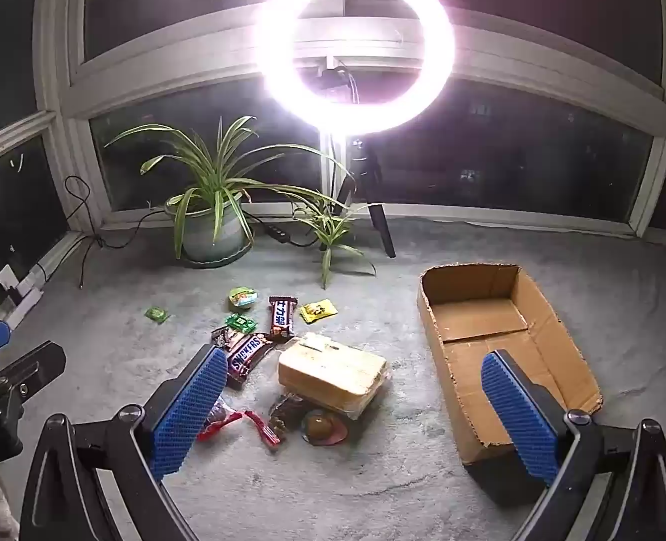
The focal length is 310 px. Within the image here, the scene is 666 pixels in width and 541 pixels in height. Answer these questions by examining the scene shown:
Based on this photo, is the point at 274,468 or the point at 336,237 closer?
the point at 274,468

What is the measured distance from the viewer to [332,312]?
0.438m

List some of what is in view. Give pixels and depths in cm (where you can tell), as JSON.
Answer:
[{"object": "cardboard box", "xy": [505, 341], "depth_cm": 36.8}, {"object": "lone green sweet", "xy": [156, 314], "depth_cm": 43.7}, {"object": "ring light", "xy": [355, 44]}, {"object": "large tan wrapped pack", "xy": [333, 376], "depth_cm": 29.7}, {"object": "yellow packet", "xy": [319, 311], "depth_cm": 43.3}, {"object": "small green cup", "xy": [243, 297], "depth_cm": 44.5}]

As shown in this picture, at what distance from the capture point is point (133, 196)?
2.325ft

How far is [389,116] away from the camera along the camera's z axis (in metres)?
0.391

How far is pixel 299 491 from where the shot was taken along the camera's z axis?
0.798ft

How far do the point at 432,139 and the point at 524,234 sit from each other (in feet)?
0.968

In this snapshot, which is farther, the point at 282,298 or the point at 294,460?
the point at 282,298

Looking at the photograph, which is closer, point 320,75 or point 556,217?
point 320,75

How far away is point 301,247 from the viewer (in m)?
0.578

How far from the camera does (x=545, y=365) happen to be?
32.7 cm

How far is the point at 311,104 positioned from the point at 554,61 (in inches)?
18.65

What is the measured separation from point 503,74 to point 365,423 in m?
0.606

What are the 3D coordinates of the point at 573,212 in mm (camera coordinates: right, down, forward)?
(626, -150, 614)

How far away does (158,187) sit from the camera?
68.7cm

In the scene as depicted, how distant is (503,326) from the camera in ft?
1.272

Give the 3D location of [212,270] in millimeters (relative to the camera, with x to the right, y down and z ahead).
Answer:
(-219, 2, 529)

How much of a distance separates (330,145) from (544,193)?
1.708 ft
